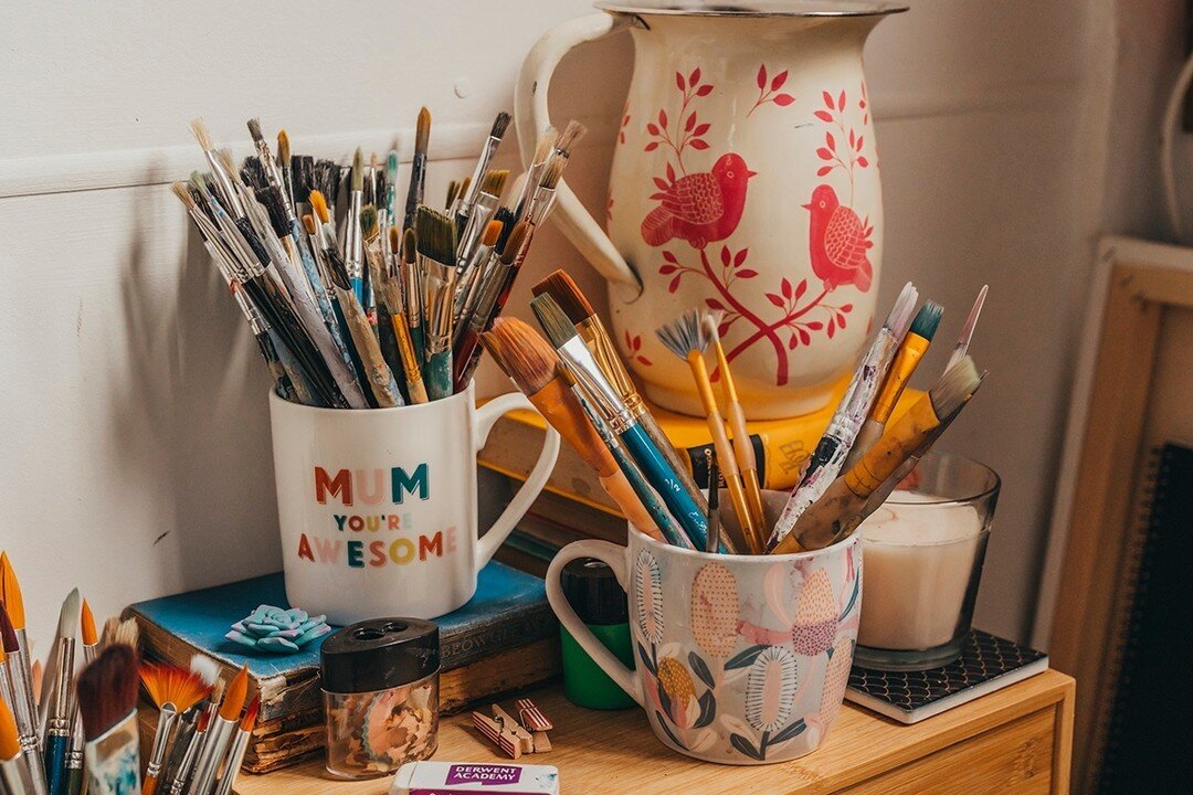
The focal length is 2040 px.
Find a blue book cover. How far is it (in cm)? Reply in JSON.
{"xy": [297, 672], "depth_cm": 77.6}
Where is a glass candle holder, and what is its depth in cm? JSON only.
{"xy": [924, 565], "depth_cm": 84.2}
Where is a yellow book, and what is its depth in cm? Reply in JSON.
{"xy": [683, 433], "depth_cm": 89.0}
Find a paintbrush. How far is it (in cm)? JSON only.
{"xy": [848, 415], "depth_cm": 79.0}
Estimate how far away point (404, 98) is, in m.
0.887
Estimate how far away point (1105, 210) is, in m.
1.187
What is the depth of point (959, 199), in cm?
112.0
